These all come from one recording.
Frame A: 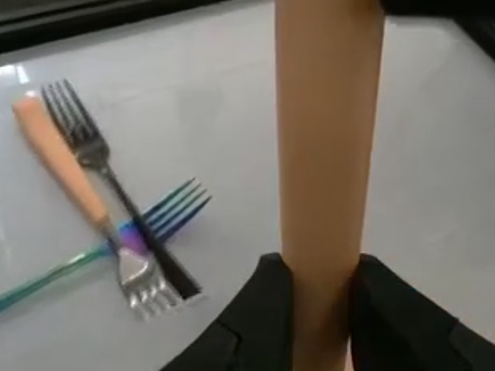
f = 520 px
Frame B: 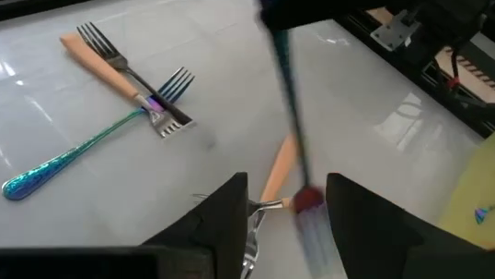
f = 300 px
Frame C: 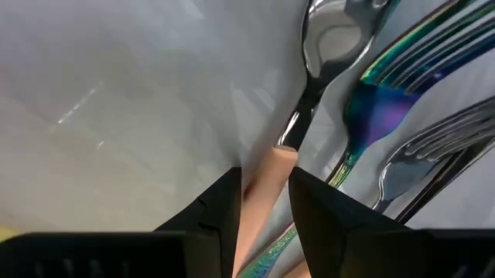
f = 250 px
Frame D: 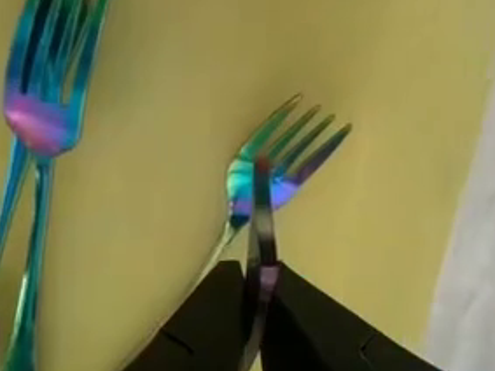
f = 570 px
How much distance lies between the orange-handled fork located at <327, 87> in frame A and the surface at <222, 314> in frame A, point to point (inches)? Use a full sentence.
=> As the crow flies, the orange-handled fork located at <327, 87> in frame A to the surface at <222, 314> in frame A is 1.6 inches.
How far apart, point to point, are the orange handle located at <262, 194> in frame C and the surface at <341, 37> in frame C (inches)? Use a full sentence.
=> A string stretched from the orange handle located at <262, 194> in frame C to the surface at <341, 37> in frame C would measure 2.7 inches.
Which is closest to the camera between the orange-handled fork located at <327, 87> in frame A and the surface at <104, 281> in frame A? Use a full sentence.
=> Between the orange-handled fork located at <327, 87> in frame A and the surface at <104, 281> in frame A, the lens is nearest to the orange-handled fork located at <327, 87> in frame A.
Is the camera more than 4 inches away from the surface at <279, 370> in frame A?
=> no
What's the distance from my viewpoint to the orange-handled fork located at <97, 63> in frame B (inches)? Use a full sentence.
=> The camera's distance to the orange-handled fork located at <97, 63> in frame B comes out to 13.3 inches.
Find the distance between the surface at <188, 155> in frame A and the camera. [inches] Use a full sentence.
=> The picture puts the surface at <188, 155> in frame A at a depth of 14.9 inches.
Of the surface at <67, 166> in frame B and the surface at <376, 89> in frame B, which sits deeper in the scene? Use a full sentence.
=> Comparing the surface at <67, 166> in frame B with the surface at <376, 89> in frame B, the object at greater depth is the surface at <376, 89> in frame B.
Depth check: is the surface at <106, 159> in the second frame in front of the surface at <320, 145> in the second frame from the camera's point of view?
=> yes
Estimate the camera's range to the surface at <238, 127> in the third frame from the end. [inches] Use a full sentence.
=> From where the picture was taken, the surface at <238, 127> in the third frame from the end is about 14.1 inches away.
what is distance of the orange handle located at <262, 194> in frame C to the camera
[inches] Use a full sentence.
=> From where the picture was taken, the orange handle located at <262, 194> in frame C is about 4.4 inches away.
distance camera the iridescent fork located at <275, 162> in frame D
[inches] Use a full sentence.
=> Measured from the camera, the iridescent fork located at <275, 162> in frame D is 7.5 inches away.
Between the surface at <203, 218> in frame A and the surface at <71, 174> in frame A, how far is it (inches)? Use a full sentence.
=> distance from the surface at <71, 174> in frame A to the surface at <203, 218> in frame A is roughly 3.6 inches
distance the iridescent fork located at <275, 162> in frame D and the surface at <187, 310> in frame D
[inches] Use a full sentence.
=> The distance from the iridescent fork located at <275, 162> in frame D to the surface at <187, 310> in frame D is 4.5 inches.
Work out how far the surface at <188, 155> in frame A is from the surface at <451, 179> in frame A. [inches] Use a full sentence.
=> The vector from the surface at <188, 155> in frame A to the surface at <451, 179> in frame A has a length of 8.3 inches.
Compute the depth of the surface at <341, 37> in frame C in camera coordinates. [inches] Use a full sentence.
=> Seen from the camera, the surface at <341, 37> in frame C lies at a depth of 3.2 inches.
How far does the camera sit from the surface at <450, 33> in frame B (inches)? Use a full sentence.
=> The estimated depth of the surface at <450, 33> in frame B from the camera is 17.8 inches.
